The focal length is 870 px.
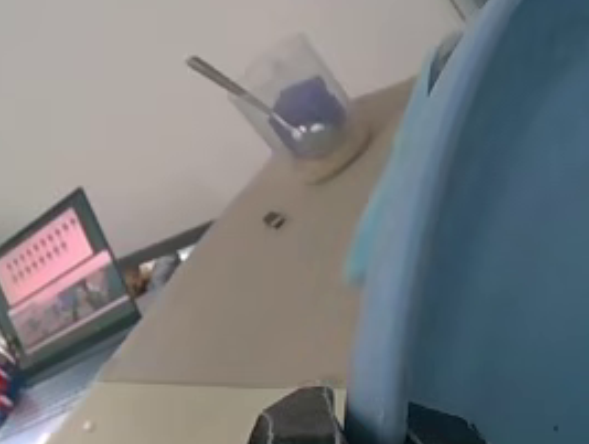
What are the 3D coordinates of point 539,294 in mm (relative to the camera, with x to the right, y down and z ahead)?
(36, 11, 129)

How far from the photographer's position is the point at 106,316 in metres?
1.195

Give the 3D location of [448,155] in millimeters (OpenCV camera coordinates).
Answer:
(15, -6, 89)

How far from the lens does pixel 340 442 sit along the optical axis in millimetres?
77

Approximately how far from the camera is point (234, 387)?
60.9 cm

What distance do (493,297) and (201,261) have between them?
2.462 feet

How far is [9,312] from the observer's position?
4.247 ft

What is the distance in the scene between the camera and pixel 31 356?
128.5 centimetres

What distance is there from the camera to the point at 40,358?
1.278m

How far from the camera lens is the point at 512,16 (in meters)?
0.114

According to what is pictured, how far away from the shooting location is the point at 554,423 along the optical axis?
0.126 meters

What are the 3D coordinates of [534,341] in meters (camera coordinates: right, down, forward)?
(0.035, 0.018, 0.127)

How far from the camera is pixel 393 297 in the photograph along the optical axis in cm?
8.3
